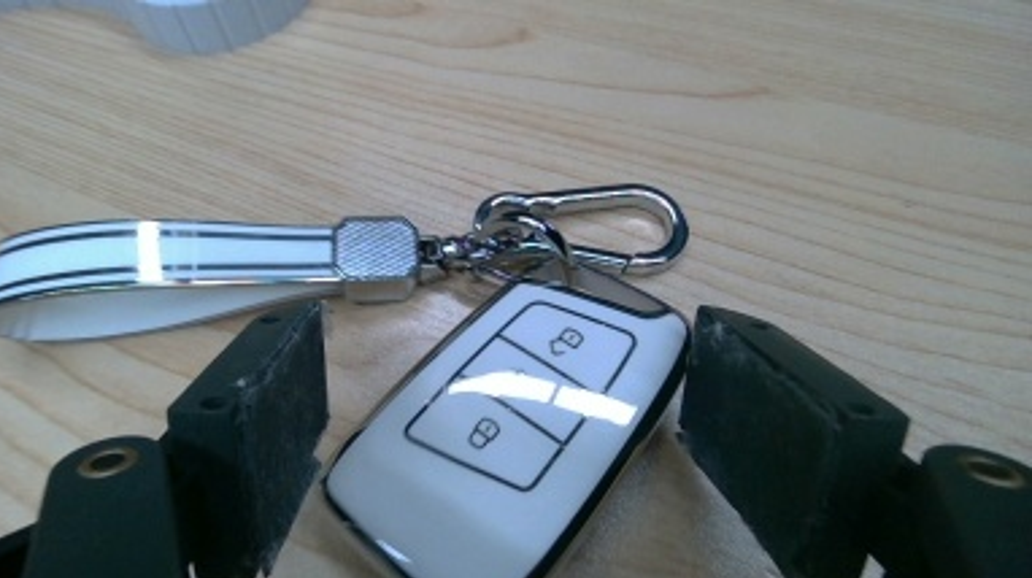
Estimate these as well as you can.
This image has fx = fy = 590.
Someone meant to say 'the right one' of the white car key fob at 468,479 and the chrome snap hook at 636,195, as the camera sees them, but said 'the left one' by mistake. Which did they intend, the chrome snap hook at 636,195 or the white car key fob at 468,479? The chrome snap hook
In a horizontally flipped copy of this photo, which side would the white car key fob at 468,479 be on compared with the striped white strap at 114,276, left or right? Left
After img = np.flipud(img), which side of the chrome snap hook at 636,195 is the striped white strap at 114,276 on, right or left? Left
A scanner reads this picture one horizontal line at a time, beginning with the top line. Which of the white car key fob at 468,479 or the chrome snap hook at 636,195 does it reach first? The chrome snap hook
